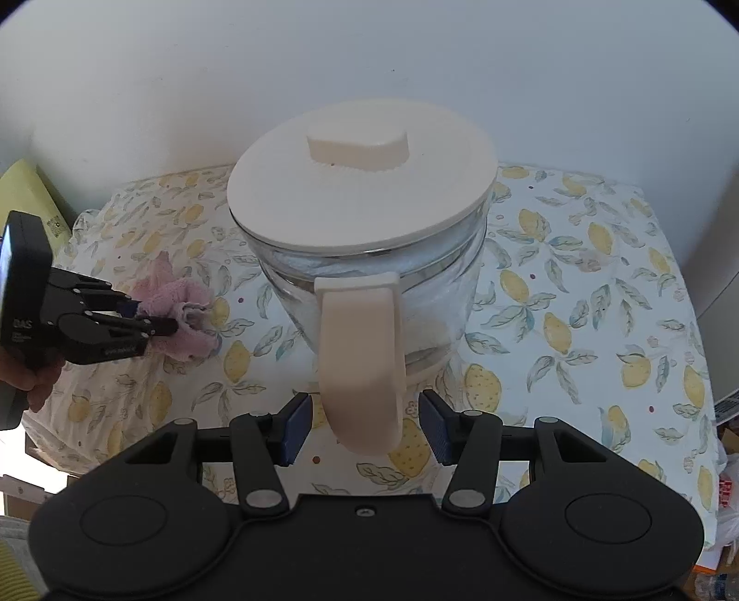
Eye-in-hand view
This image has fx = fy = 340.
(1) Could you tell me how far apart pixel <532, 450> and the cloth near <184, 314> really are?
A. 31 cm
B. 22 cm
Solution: A
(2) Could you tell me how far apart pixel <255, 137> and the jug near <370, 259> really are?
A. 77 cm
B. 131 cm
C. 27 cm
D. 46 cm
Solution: D
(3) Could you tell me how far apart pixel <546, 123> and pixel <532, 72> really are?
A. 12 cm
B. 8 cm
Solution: B
